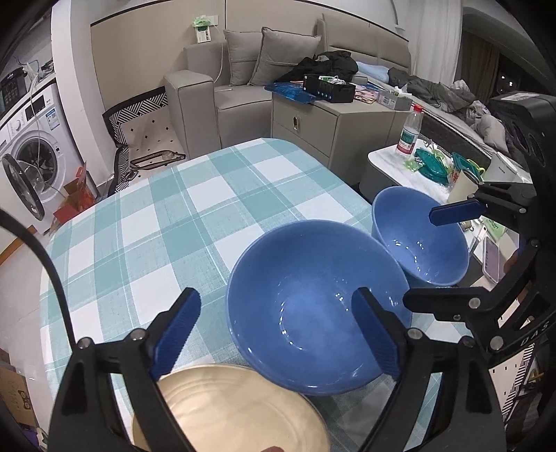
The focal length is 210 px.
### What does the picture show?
A robot gripper's view of a checked table with two blue bowls and a cream plate in a cluttered room.

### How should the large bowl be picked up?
Grip it gently by the rim

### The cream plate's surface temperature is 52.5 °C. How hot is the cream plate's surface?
The cream plate's surface is at 52.5 °C.

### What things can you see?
Bowls, a plate, a table, cushions, a bottle

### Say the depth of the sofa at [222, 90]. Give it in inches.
45.1 inches

